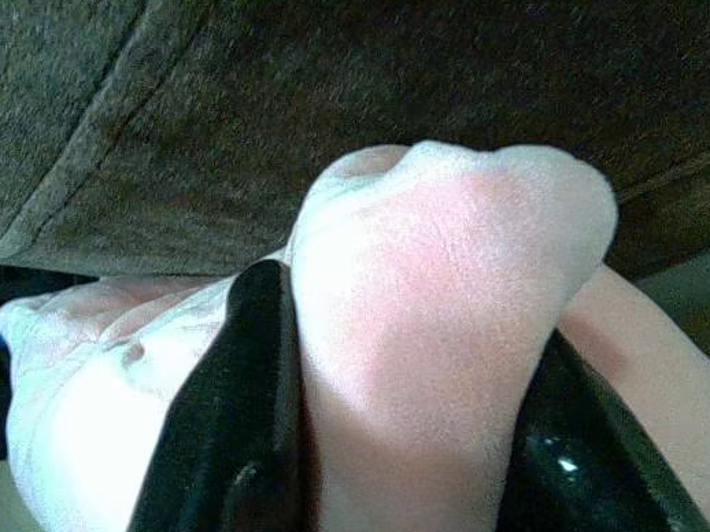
the point at <500, 173> depth from viewpoint (cm): 6.6
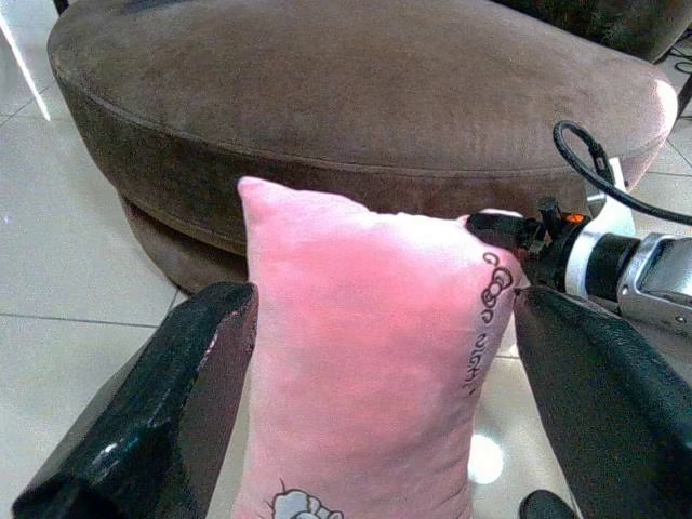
the point at <424, 137> depth from viewpoint (cm): 37.5
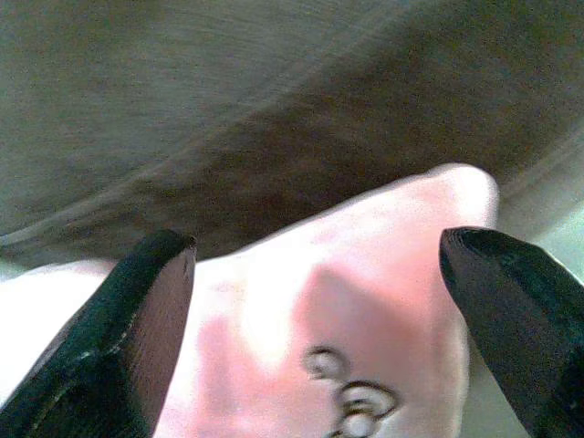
the point at <254, 409> depth from viewpoint (cm): 12.2
